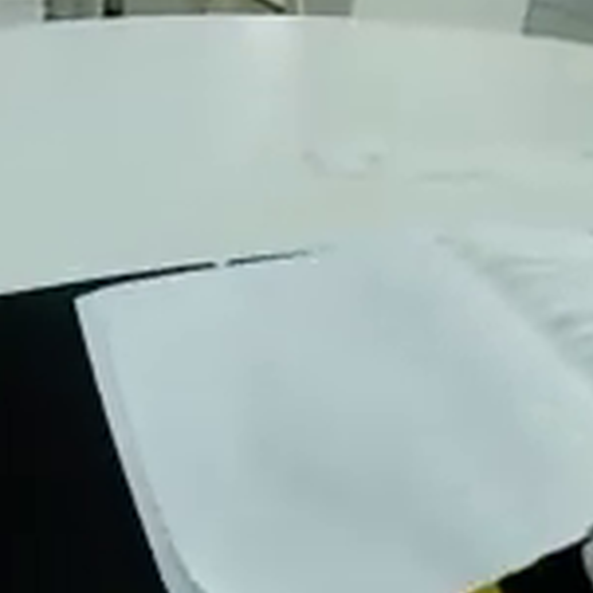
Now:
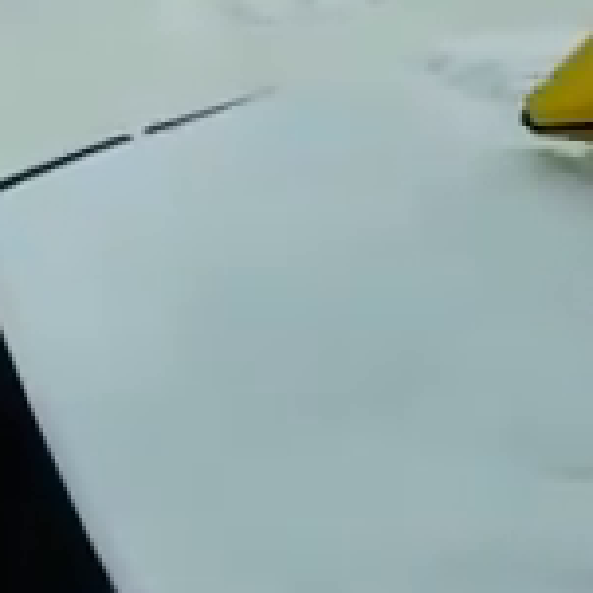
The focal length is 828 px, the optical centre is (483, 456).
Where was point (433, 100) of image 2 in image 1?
[462, 284]
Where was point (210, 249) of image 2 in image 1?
[270, 380]
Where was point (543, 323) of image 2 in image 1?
[506, 486]
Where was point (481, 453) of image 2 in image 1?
[441, 570]
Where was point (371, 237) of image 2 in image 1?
[392, 396]
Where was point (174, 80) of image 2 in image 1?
[256, 218]
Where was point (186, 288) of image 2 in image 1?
[248, 408]
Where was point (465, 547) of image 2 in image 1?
out of view
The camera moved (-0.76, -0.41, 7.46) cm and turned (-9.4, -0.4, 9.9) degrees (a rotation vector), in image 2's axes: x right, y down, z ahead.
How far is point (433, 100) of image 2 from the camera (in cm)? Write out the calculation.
Same point in image 1: (462, 284)
Lens distortion: too large to triangulate
Estimated depth ≈ 30.2 cm
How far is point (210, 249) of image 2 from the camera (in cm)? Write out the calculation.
Same point in image 1: (270, 380)
Lens distortion: too large to triangulate
Estimated depth ≈ 22.9 cm
